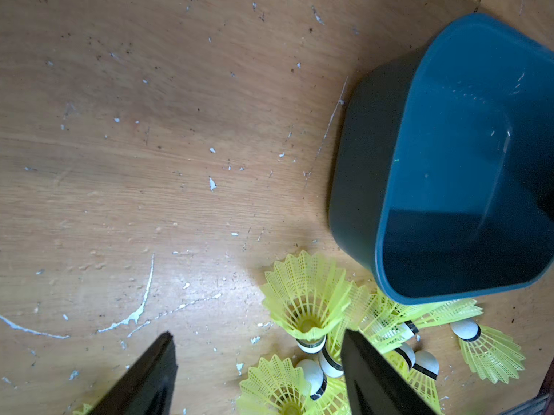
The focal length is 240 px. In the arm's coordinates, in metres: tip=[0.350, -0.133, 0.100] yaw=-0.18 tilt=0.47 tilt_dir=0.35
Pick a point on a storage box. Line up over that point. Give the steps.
Storage box: at (464, 154)
Going straight down, the gripper lands at: (202, 250)
Offset right in the picture ≈ 0.264 m
Offset up in the picture ≈ 0.057 m
Picture right, in the arm's axes = (cos(yaw), sin(yaw)) = (cos(-0.18), sin(-0.18)) = (0.984, -0.179)
Picture up, in the arm's axes = (-sin(yaw), cos(yaw)) = (0.179, 0.984)
Move = offset right · picture right + offset up · picture up = 0.264 · (0.984, -0.179) + 0.057 · (0.179, 0.984) = (0.270, 0.009) m
Target = tip + move = (0.350, -0.133) + (0.270, 0.009) = (0.620, -0.124) m
Length of the move = √(0.270² + 0.009²) = 0.270 m
Lined up already (within 0.02 m)? 0.270 ≥ 0.02, so no
